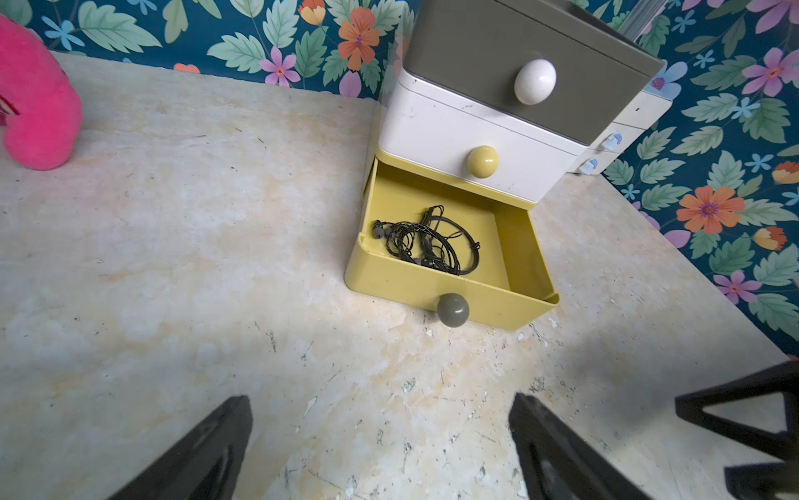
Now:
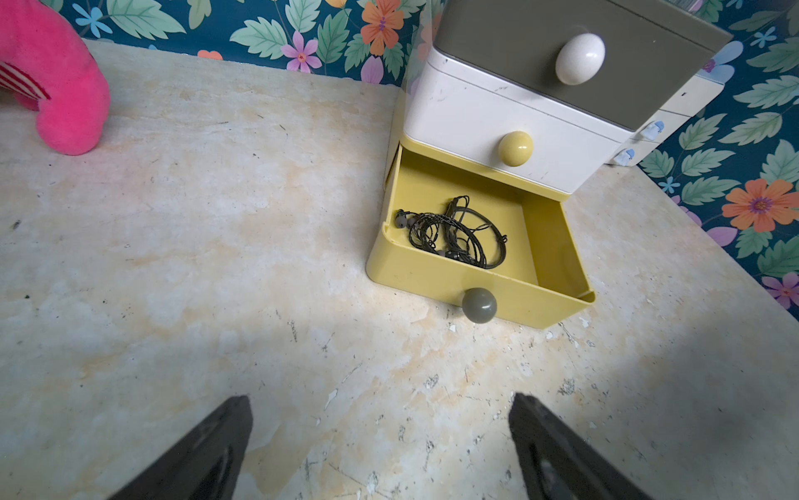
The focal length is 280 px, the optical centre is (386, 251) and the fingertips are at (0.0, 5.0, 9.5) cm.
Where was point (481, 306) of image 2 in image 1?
[454, 311]
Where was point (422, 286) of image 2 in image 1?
[399, 293]
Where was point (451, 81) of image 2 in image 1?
[421, 100]
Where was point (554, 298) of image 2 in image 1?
[522, 301]
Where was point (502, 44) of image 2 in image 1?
[466, 67]
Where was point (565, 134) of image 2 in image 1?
[527, 148]
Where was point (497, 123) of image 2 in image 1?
[465, 138]
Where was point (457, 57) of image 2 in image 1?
[426, 78]
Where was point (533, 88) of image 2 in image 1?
[496, 106]
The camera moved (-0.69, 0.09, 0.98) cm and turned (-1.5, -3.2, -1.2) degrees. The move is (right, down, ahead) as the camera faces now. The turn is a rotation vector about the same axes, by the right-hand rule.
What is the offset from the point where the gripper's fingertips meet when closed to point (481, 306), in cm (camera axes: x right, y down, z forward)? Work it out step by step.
Same point in image 1: (454, 311)
Lens distortion: small
Without the rotation = (454, 311) rotated by (1.5, 3.2, 1.2) degrees = (469, 306)
Parallax in x = 469 - 481 = -12 px
Pixels from centre = 469 - 386 = 83 px
Depth = (focal length * move right - pixels from centre * move ahead) / parallax = (280 * (-0.69) - 83 * 0.98) / (-12) = (-193.2 - 81.34) / (-12) = -274.54 / (-12) = 22.9 cm
Right of the camera ≈ 7.8 cm
Down from the camera ≈ 4.2 cm
From the fingertips = (right, down, depth) - fingertips = (7.8, 4.2, 22.9) - (0.0, 5.0, 9.5) = (7.8, -0.8, 13.4) cm
Between the fingers? no
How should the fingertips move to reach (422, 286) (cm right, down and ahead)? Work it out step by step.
Same point in image 1: (399, 293)
Lens distortion: small
Without the rotation = (399, 293) rotated by (1.5, 3.2, 1.2) degrees = (414, 286)
Parallax in x = 414 - 422 = -8 px, too small to triangulate
Depth ≈ 25.2 cm
Right of the camera ≈ 3.2 cm
Down from the camera ≈ 2.9 cm
From the fingertips = (right, down, depth) - fingertips = (3.2, 2.9, 25.2) - (0.0, 5.0, 9.5) = (3.2, -2.1, 15.7) cm
Between the fingers? no
